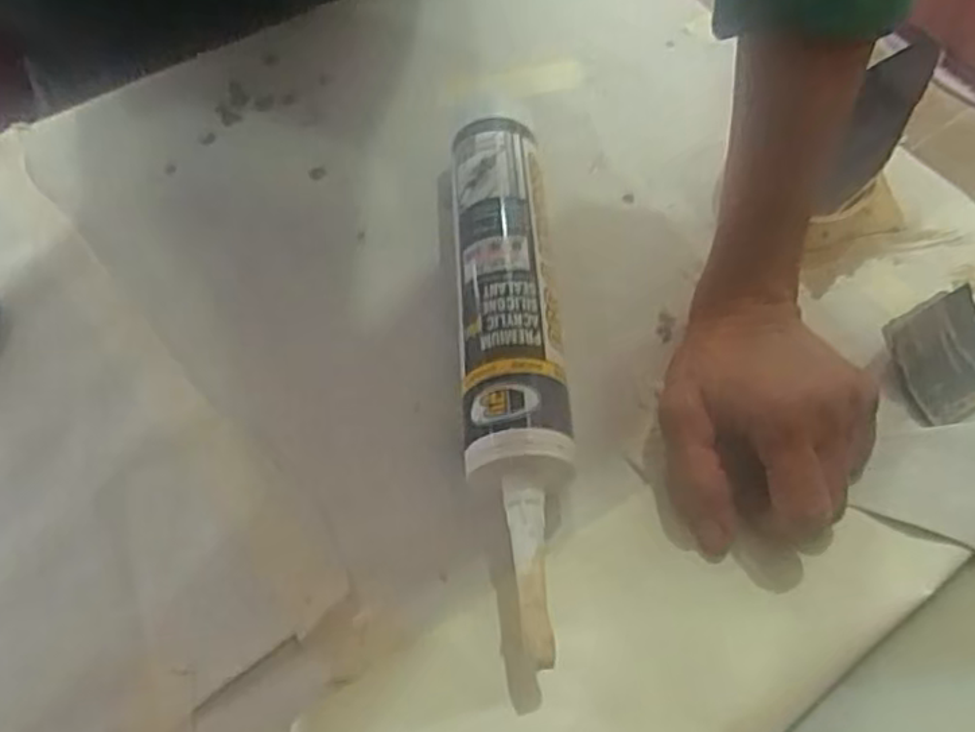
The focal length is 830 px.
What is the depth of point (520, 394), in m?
0.365
